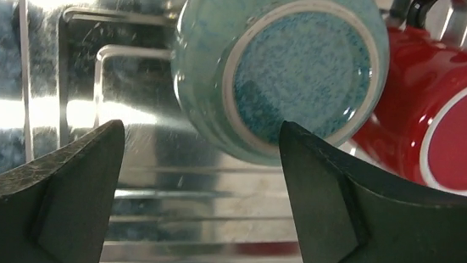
1. For someone opposite the camera, to bring the teal mug at x=281, y=53 closer to the red mug at x=425, y=95, should I say move it to your right or left?
left
2. In the camera view, does sliding the red mug at x=425, y=95 away from the teal mug at x=281, y=53 mean moving it left or right?
right
